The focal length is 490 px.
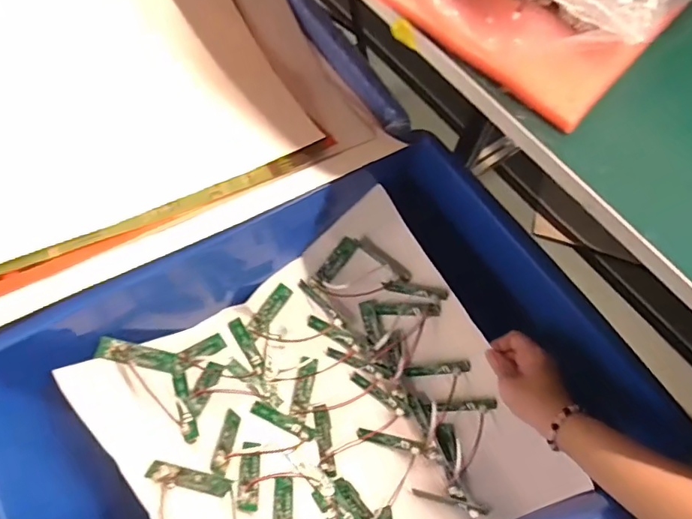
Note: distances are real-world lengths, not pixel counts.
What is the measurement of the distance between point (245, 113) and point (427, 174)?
8.88 inches

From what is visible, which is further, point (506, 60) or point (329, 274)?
point (329, 274)

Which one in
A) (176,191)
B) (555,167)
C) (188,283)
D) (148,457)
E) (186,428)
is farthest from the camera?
(188,283)

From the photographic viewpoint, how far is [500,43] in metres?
0.350

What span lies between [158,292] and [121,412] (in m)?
0.155

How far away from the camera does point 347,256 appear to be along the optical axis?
23.85 inches

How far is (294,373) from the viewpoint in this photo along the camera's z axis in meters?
0.606

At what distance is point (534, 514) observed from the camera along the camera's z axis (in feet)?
1.662

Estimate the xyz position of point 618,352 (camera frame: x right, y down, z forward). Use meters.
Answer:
(0.263, 0.090, 0.479)

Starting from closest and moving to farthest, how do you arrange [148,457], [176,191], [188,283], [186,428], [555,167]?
1. [555,167]
2. [148,457]
3. [186,428]
4. [176,191]
5. [188,283]

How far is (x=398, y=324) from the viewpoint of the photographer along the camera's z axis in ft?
1.822

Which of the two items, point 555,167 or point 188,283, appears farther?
point 188,283

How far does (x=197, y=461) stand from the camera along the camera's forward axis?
1.566 ft

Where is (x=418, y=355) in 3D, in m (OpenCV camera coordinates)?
(0.083, 0.109, 0.563)

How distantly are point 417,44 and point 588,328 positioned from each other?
31.9 centimetres

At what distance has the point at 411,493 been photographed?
0.565m

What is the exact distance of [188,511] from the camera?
0.433 m

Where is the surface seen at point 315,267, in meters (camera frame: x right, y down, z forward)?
(-0.039, 0.010, 0.622)

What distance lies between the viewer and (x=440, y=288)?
20.80 inches

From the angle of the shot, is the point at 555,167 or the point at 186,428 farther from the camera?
the point at 186,428

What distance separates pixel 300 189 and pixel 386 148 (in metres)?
0.102

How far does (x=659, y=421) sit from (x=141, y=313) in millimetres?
549

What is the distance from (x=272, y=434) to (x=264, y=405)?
0.036m
